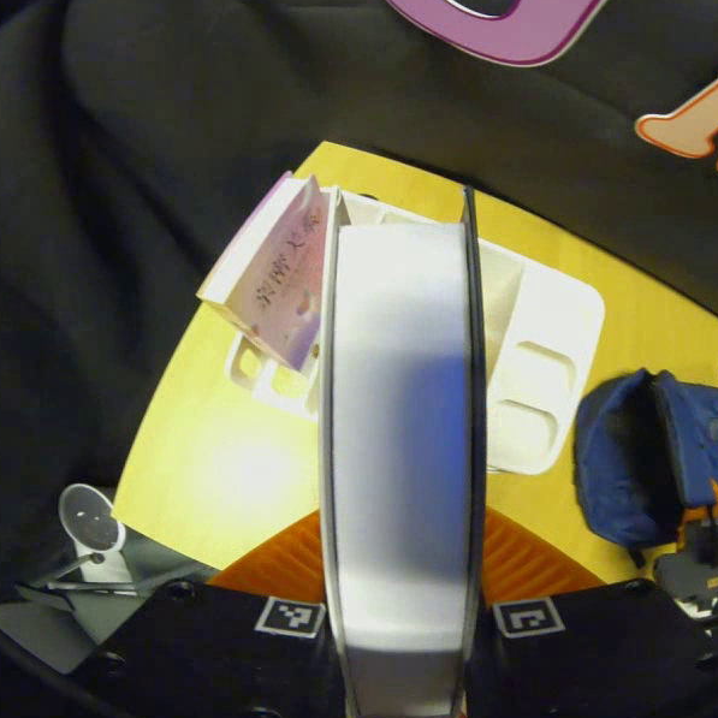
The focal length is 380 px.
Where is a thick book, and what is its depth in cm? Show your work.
Position in the image: (402, 425)
Opposite edges: (322, 459), (486, 459)
Span in the image = 486 - 322 = 164 px
Real span ~ 4.2 cm
Distance = focal length * real span / span in the image = 380 * 4.2 / 164 = 9.7 cm
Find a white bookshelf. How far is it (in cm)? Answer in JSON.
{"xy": [550, 365], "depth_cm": 38.1}
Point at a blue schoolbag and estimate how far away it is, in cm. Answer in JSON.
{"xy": [652, 455], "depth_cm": 50.5}
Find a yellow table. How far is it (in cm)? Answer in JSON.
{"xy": [213, 473], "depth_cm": 41.3}
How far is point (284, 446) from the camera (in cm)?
44.5
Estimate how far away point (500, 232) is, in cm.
61.9
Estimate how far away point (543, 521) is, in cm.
48.1
